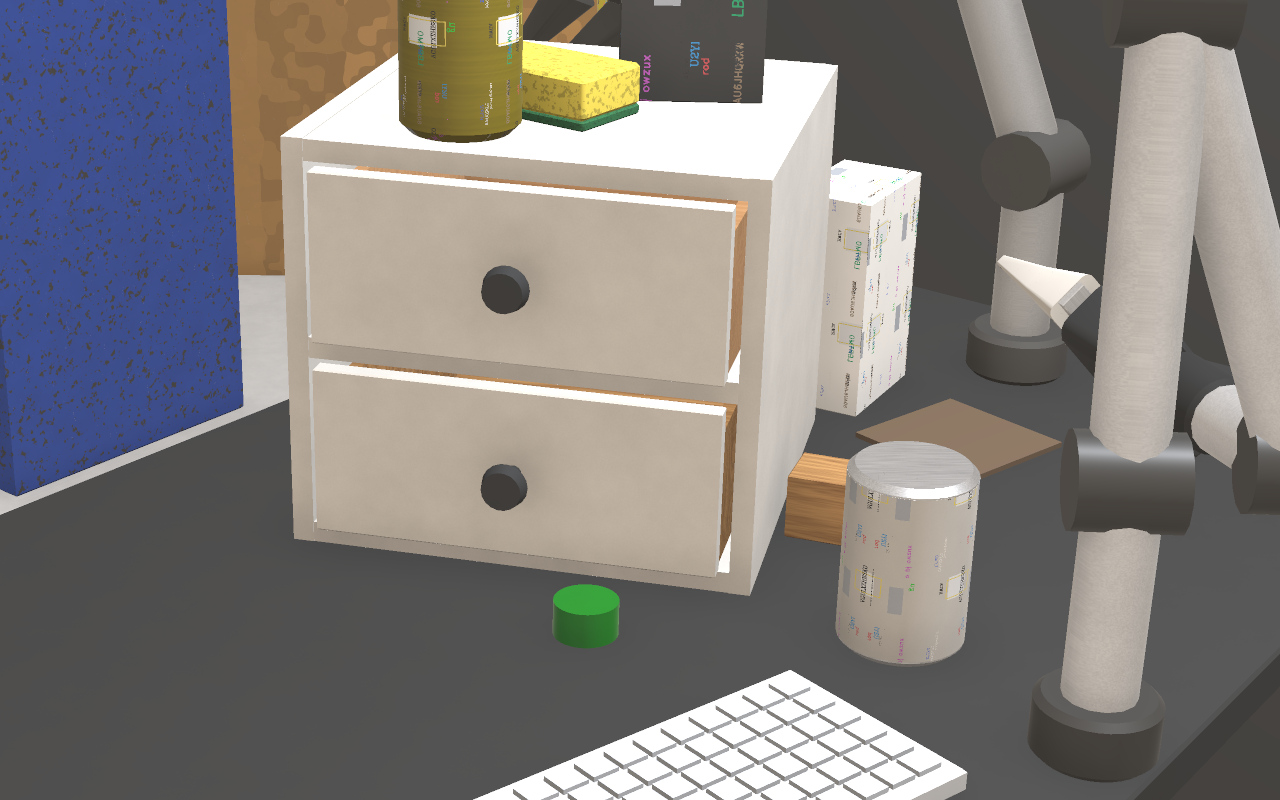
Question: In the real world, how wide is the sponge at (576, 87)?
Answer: Approximately 0.07 m

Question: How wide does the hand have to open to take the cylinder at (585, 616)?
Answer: Approximately 0.04 m

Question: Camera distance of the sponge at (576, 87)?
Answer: Approximately 1.27 m

